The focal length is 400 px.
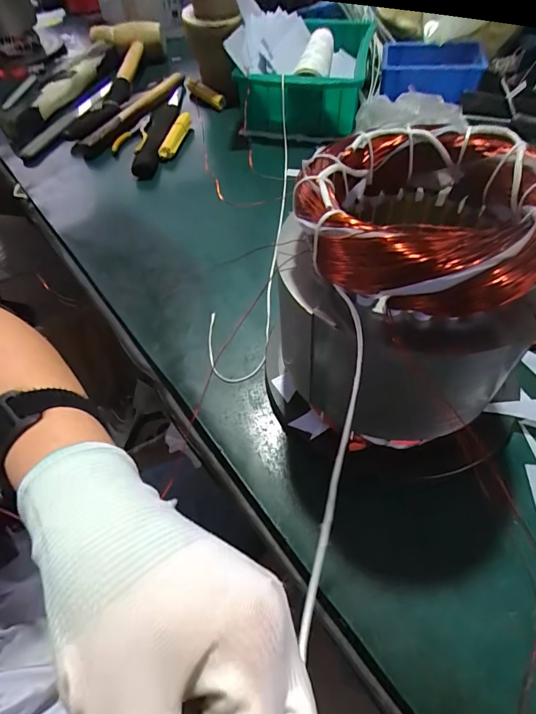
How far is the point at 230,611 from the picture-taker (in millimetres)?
133

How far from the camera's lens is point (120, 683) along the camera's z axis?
121 millimetres

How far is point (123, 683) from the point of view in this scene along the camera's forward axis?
0.121 m

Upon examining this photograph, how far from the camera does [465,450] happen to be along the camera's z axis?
0.279 metres

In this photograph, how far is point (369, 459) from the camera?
0.282 m

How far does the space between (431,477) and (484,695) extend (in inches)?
4.53

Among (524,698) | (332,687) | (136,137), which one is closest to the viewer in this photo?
(524,698)

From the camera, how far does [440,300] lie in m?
0.173

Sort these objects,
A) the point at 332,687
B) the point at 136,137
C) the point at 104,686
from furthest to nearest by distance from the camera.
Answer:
the point at 136,137 > the point at 332,687 > the point at 104,686

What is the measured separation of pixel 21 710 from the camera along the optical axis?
19.8 cm

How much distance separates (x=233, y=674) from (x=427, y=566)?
0.169 m

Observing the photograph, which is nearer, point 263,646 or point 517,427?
point 263,646

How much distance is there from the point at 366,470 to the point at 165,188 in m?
0.456

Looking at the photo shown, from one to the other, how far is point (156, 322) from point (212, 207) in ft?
0.618

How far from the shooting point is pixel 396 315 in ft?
0.644

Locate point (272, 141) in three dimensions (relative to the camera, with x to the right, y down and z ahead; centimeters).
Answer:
(0.7, -31.0, 57.5)

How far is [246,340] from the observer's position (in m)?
0.370

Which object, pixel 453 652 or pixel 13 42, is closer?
pixel 453 652

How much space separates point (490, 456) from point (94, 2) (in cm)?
123.4

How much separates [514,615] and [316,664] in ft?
0.767

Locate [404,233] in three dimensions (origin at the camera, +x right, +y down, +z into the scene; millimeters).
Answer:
(57, -51, 166)

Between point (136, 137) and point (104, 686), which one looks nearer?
point (104, 686)

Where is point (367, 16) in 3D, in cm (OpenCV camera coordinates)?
(16.6, -56.7, 66.6)
